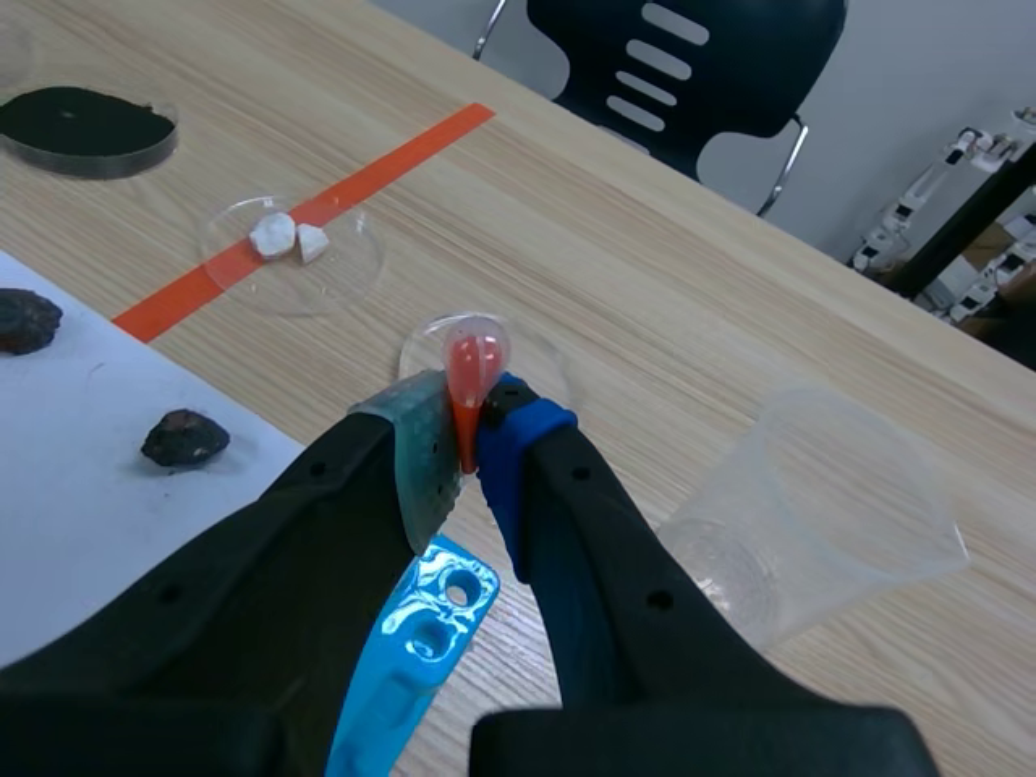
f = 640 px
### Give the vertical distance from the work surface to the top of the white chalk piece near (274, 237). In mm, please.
16 millimeters.

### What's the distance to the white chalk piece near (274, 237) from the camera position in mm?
315 millimeters.

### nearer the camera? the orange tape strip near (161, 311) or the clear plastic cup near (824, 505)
The clear plastic cup.

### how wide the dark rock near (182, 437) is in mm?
22 millimeters.

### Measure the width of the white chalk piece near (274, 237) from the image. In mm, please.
25 millimeters.

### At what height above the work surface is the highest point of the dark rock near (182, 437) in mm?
19 millimeters.

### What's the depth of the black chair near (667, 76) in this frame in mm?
975 millimeters.

